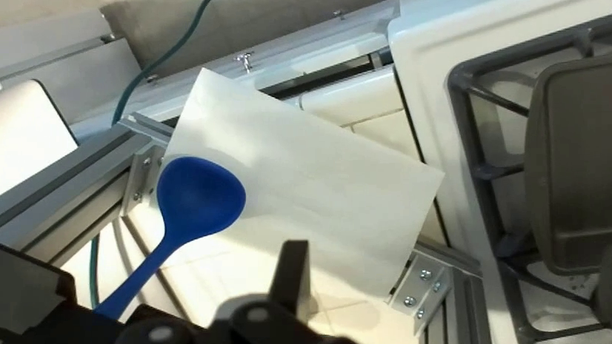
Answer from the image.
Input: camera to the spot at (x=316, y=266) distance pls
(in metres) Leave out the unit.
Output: 0.588
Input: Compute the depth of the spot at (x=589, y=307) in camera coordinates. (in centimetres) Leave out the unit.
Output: 62.5
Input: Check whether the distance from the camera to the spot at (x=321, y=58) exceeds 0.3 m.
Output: yep
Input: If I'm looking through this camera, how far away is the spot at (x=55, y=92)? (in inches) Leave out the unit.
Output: 49.6
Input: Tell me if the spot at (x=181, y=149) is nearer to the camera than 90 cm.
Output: yep
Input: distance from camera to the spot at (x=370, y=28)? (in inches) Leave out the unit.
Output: 25.1
